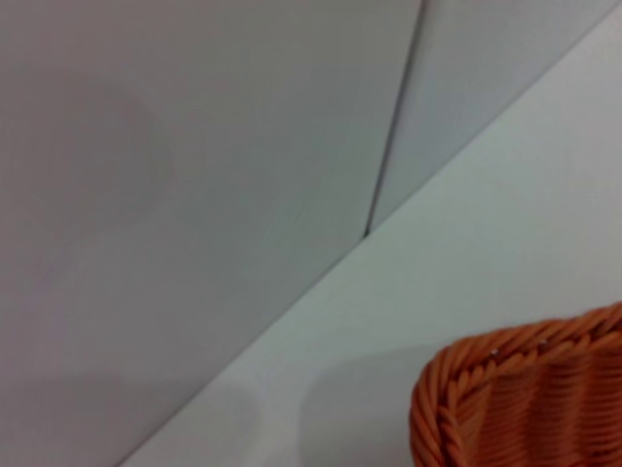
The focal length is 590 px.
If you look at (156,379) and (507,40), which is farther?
(507,40)

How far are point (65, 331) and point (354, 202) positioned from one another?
0.156 meters

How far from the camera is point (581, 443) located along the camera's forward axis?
9.80 inches

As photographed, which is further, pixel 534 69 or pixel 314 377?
pixel 534 69

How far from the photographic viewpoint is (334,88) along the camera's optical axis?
0.671ft

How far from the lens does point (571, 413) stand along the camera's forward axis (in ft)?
0.798

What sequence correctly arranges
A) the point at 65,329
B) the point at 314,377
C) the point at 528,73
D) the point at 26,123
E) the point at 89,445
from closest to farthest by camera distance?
the point at 26,123
the point at 65,329
the point at 89,445
the point at 314,377
the point at 528,73

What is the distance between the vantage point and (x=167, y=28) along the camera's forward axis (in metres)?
0.132

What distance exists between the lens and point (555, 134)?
39.3 cm

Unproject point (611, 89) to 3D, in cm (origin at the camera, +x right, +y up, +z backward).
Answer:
(21.7, 10.4, -42.3)

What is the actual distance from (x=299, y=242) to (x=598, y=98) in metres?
0.274

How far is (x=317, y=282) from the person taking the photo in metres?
0.317

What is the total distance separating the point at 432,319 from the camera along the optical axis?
30.8 centimetres

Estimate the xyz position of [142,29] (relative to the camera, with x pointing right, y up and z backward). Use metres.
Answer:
(-0.034, 0.044, -0.127)

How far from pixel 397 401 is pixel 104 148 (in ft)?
0.641

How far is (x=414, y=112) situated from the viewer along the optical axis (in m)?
0.276

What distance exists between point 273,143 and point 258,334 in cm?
12.7

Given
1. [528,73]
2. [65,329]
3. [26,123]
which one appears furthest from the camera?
[528,73]

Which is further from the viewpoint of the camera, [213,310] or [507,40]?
[507,40]

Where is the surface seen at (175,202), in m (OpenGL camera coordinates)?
(-0.038, 0.010, -0.173)

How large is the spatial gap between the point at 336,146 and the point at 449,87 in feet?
0.298

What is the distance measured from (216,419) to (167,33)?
0.191m

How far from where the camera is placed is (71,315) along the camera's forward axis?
0.167 metres
